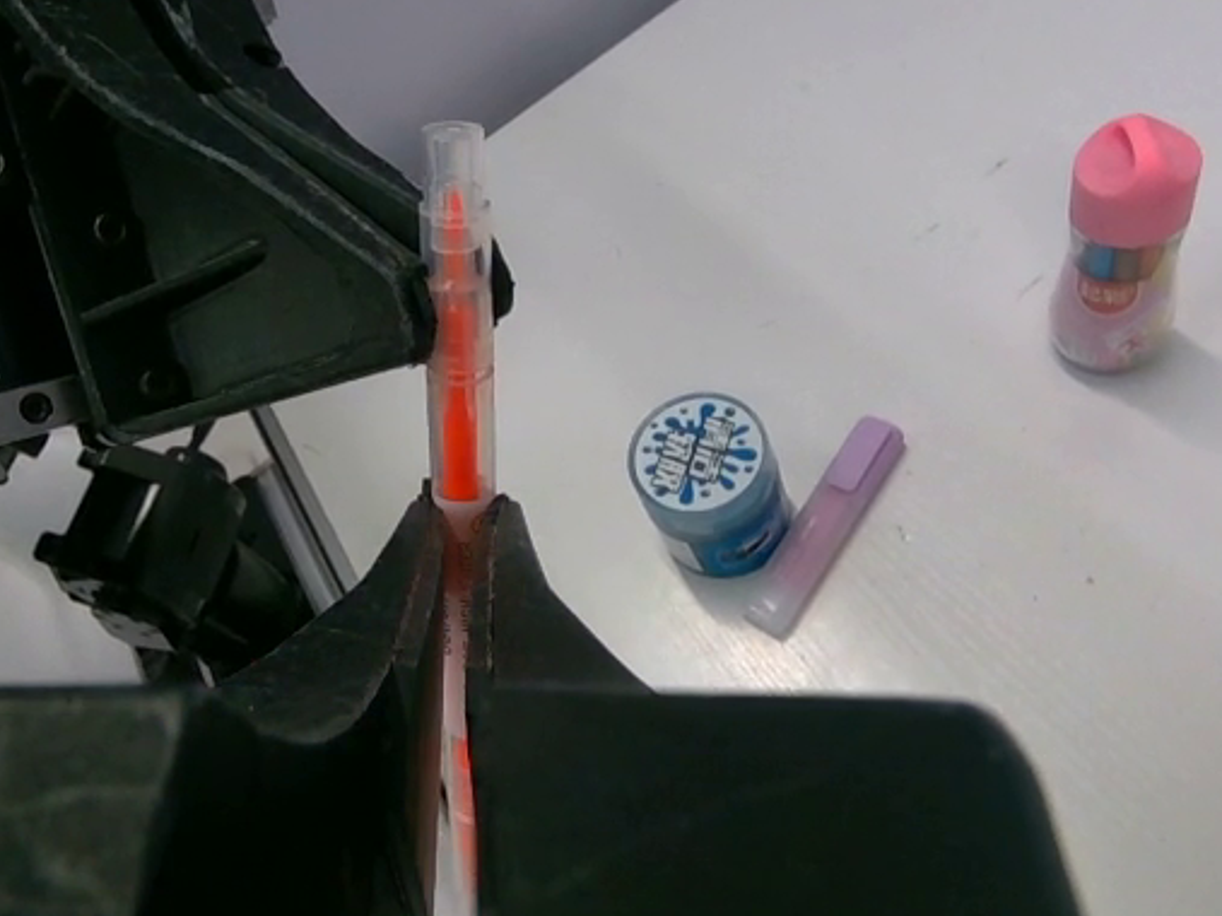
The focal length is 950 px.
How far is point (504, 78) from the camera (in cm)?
75.0
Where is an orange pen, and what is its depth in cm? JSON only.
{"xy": [459, 227], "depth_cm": 12.4}
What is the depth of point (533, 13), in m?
0.728
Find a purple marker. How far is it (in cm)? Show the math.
Position in the image: (871, 454)
Endpoints: (759, 628), (889, 422)
Size in pixels = √((889 − 759)² + (628 − 422)²) = 244 px
Real size ≈ 11.8 cm
Distance from the camera = focal length × real size / size in pixels = 950 × 11.8 / 244 = 45.9 cm
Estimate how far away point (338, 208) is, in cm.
14.1
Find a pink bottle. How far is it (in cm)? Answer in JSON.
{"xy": [1138, 167], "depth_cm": 35.2}
